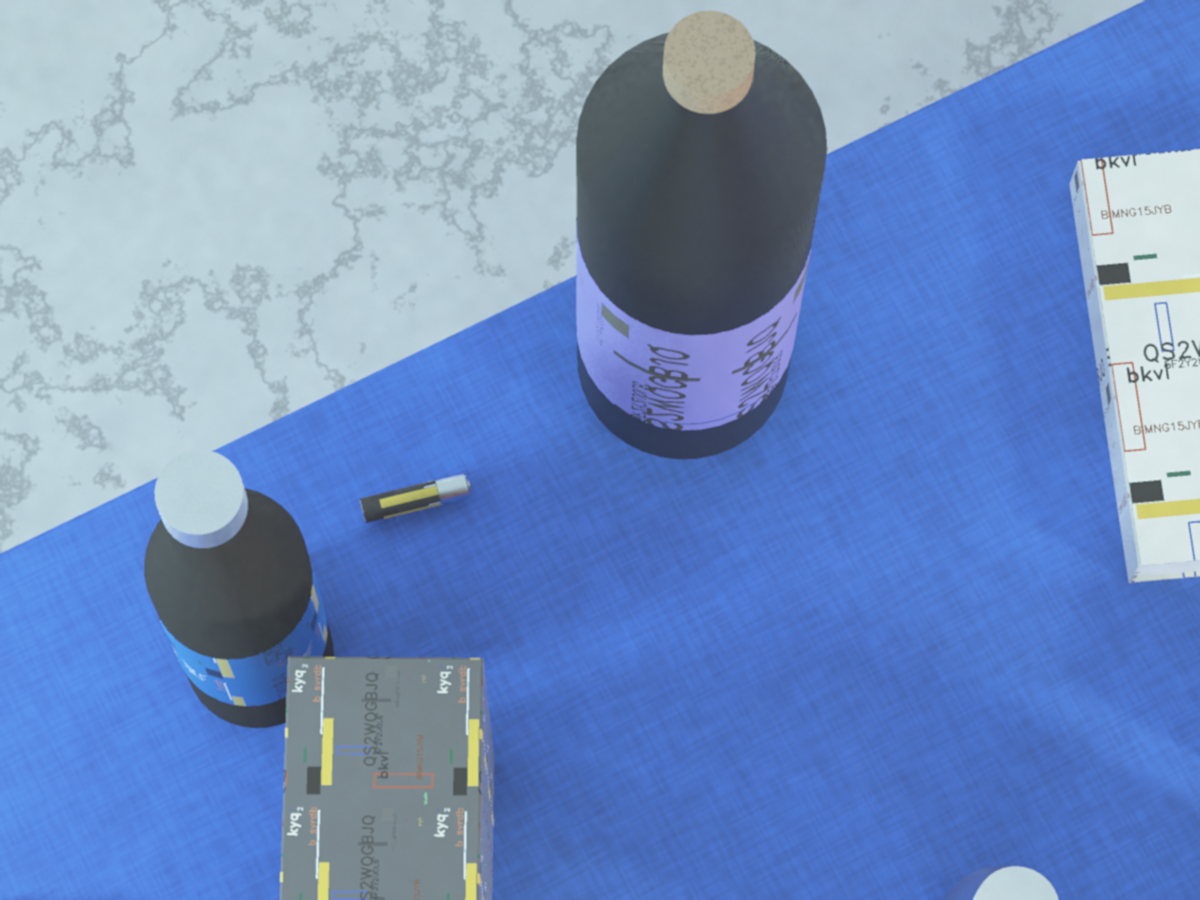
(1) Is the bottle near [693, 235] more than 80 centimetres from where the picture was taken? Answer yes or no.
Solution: yes
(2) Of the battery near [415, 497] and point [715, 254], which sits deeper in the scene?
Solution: the battery near [415, 497]
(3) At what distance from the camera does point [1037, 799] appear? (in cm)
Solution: about 137 centimetres
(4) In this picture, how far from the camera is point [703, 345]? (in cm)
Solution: about 128 centimetres
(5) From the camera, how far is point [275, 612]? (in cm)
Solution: about 124 centimetres
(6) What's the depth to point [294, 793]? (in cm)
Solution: about 120 centimetres
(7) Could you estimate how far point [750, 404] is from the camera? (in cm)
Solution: about 137 centimetres
